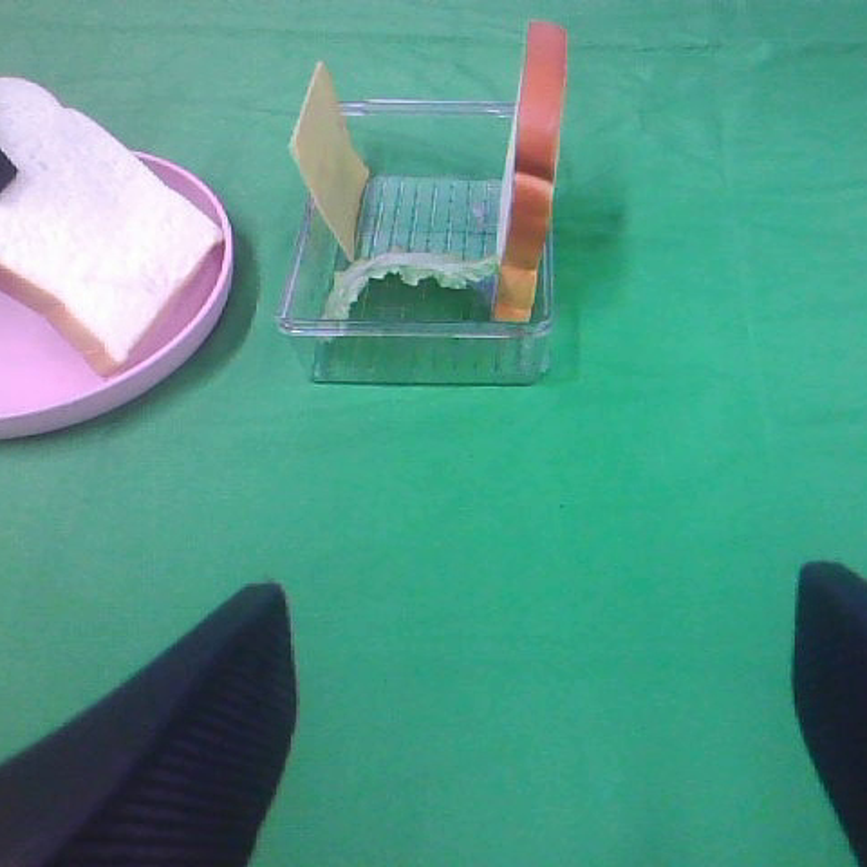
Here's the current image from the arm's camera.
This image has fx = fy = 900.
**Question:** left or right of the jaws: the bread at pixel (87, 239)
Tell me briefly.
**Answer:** From the hand's current position, the bread at pixel (87, 239) is to the left.

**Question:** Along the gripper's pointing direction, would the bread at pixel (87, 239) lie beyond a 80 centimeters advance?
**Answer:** no

